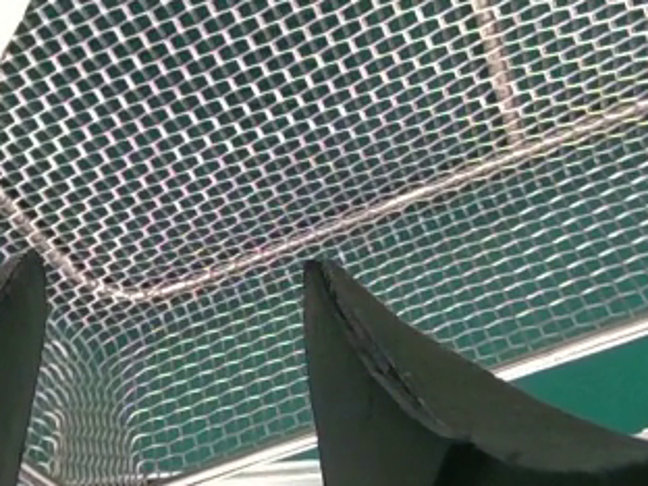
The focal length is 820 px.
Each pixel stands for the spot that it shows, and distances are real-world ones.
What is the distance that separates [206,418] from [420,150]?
0.112 m

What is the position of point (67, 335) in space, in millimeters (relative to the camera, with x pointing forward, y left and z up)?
(287, 92, -33)

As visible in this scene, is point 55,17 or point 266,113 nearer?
point 55,17

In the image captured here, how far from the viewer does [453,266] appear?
27.7cm

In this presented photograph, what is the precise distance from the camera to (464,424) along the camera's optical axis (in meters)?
0.079

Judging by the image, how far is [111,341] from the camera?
299 millimetres

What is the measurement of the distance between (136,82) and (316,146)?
6.3cm

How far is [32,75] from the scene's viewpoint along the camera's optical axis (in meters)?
0.219

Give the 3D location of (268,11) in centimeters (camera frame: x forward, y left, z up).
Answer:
(22.1, 1.5, 6.4)

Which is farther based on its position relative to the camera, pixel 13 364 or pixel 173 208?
pixel 173 208

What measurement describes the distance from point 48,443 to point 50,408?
0.038ft

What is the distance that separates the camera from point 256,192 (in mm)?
268

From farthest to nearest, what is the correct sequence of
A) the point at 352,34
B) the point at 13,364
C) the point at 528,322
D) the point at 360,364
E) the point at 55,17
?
1. the point at 528,322
2. the point at 352,34
3. the point at 55,17
4. the point at 13,364
5. the point at 360,364

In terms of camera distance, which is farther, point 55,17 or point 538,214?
point 538,214

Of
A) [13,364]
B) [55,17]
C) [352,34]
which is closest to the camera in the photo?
[13,364]

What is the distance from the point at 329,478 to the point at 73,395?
17.3 centimetres

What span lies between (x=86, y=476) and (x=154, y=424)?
28 mm

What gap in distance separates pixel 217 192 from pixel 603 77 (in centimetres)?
12.6

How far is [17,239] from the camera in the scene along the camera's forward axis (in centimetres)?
26.1

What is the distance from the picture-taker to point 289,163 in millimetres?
262

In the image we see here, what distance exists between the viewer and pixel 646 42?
255 mm

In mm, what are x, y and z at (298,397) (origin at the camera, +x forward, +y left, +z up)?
(267, 9, -49)

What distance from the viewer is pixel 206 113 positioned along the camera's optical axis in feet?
0.788
